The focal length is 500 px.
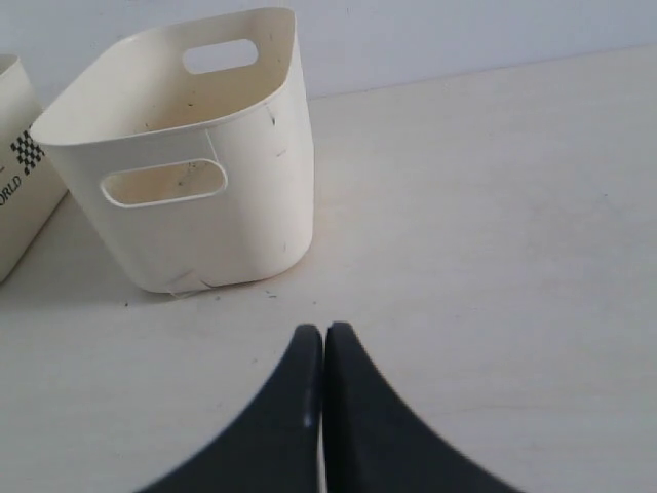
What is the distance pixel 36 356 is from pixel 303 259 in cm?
21.1

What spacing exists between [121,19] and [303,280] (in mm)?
425

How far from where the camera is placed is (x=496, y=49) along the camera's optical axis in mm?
620

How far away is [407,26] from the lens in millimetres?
604

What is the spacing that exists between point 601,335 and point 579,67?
0.402 metres

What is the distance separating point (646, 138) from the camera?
456 mm

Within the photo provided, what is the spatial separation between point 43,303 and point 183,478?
430mm

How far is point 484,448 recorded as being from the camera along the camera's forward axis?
26.3cm

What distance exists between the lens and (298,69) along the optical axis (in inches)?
15.25

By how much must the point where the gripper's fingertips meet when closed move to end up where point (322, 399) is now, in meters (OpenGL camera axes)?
(0.000, -0.003, 0.019)

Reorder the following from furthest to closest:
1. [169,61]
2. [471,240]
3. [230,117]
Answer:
[169,61] > [471,240] > [230,117]

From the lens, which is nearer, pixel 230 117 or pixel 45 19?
pixel 230 117

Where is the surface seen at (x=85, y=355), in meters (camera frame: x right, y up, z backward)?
(-0.174, -0.095, -0.370)

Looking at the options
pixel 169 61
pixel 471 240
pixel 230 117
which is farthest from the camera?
pixel 169 61

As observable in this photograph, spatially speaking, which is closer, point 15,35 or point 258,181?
point 258,181

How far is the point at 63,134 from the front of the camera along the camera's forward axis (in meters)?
0.375

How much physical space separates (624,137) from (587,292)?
206 millimetres

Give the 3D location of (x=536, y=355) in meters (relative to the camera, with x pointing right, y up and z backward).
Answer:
(0.123, -0.077, -0.300)

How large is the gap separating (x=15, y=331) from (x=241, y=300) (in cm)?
18.6

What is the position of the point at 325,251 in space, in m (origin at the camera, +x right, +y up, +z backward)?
(-0.001, -0.022, -0.412)

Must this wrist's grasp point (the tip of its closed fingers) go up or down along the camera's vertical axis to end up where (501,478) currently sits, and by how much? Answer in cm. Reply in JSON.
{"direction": "down", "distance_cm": 9.2}

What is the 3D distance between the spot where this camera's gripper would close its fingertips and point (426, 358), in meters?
0.208

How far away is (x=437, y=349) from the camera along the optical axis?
0.316 metres

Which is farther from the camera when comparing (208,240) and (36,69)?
(36,69)

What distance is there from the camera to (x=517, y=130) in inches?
19.93

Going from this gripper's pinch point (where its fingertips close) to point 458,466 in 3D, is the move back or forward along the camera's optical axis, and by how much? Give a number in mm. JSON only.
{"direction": "back", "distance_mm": 55}

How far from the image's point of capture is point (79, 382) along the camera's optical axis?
13.84 inches
